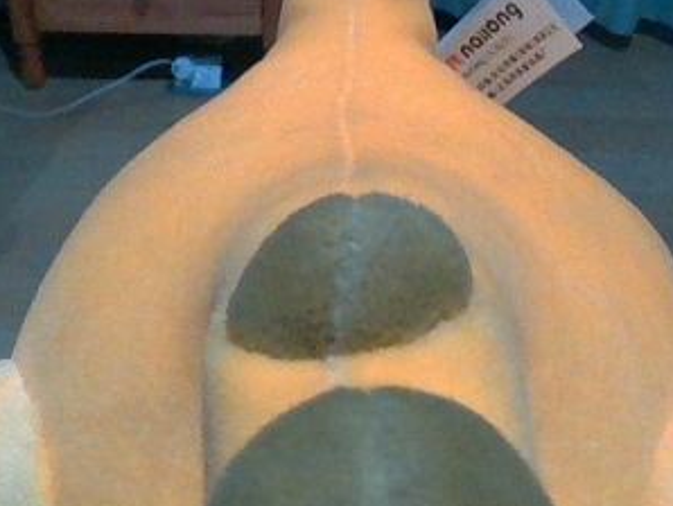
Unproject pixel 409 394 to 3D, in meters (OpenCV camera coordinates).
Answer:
(0.006, 0.011, 0.074)

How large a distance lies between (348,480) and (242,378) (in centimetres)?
1.7

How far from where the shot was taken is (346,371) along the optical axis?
75 mm

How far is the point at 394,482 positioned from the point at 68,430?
6.9cm

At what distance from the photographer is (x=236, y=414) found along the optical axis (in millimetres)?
78

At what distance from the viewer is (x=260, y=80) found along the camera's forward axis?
0.155m

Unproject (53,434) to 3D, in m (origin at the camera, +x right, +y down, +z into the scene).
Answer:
(-0.039, 0.025, 0.122)

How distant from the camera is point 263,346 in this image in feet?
0.255

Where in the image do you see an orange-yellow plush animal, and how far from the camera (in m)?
(348,371), 0.075 m

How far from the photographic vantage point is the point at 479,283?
0.281 feet

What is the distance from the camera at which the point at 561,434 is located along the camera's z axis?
117 mm

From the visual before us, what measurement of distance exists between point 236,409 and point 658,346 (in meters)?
0.076

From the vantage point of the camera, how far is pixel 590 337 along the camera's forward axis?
0.406 ft

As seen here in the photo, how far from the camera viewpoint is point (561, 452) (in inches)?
4.58
